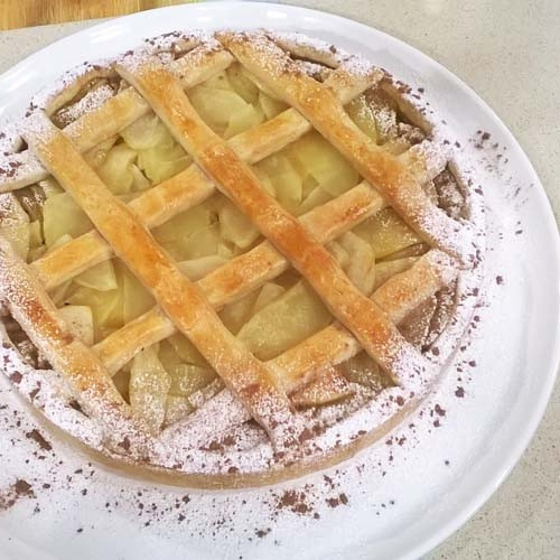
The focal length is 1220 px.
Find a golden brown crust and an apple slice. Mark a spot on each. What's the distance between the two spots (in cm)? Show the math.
Golden brown crust: at (160, 278), depth: about 59.4 cm
Apple slice: at (285, 323), depth: about 59.8 cm
Offset in the image plane: about 6.5 cm
Depth offset = 59.8 - 59.4 = 0.4 cm
Straight-line distance = sqrt(offset in the image plane^2 + depth offset^2) = sqrt(6.5^2 + 0.4^2) = 6.5 cm
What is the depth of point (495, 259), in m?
0.658
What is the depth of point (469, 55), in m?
0.779
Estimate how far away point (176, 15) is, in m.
0.736
